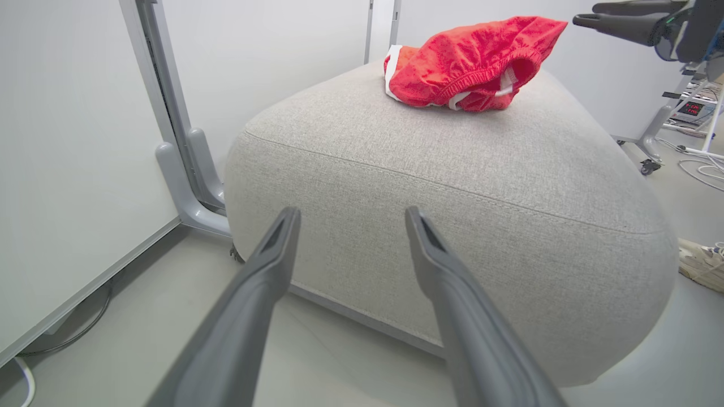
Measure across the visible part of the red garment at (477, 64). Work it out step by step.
Real size ≈ 10.2 cm
Opposite edges: (470, 26), (486, 109)
Apparent size = √((486 - 470)² + (109 - 26)²) = 85 px
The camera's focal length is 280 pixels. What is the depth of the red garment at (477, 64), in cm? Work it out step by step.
Distance from the camera = focal length × real size / apparent size = 280 × 10.2 / 85 = 33.6 cm
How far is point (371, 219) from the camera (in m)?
0.30
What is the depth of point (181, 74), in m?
0.52
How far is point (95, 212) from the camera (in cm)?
42.6
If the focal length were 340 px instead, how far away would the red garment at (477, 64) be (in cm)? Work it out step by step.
Distance from the camera = focal length × real size / apparent size = 340 × 10.2 / 85 = 40.8 cm
